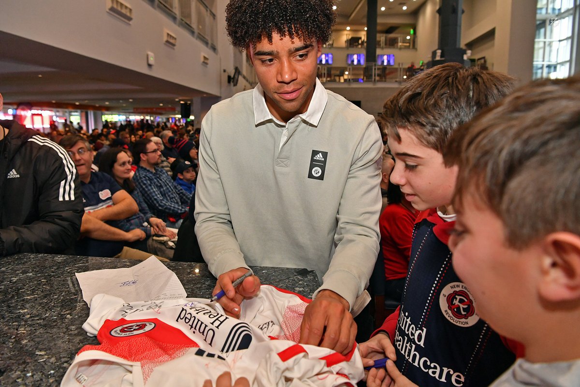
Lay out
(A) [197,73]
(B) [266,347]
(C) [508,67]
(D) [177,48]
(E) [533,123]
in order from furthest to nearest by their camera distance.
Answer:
(C) [508,67] → (A) [197,73] → (D) [177,48] → (B) [266,347] → (E) [533,123]

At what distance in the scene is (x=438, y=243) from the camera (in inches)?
46.4

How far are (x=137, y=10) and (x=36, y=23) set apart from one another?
3.26m

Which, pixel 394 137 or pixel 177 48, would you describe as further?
pixel 177 48

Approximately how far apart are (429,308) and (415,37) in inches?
1233

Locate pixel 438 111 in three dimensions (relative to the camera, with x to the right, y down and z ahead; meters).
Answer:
(0.38, -0.21, 1.05)

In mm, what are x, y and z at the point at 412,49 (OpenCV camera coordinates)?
(8740, -10292, 29281)

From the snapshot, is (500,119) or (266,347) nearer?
(500,119)

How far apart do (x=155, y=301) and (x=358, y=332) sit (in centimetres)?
72

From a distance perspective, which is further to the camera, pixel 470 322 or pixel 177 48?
pixel 177 48

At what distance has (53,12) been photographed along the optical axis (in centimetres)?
541

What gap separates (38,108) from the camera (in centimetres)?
2389

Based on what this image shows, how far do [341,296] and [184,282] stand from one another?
506 mm

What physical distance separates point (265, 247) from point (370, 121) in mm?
609

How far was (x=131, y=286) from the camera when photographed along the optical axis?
1.25 metres

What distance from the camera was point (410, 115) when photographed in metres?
1.08

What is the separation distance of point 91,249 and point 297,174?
227 cm

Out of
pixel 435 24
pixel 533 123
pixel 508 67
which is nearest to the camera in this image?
pixel 533 123

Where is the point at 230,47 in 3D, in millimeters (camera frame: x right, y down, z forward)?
(-2515, -6191, 17438)

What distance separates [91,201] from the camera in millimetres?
3504

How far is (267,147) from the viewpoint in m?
1.54

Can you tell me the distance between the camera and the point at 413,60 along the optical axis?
29.3 meters

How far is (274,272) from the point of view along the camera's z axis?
137cm
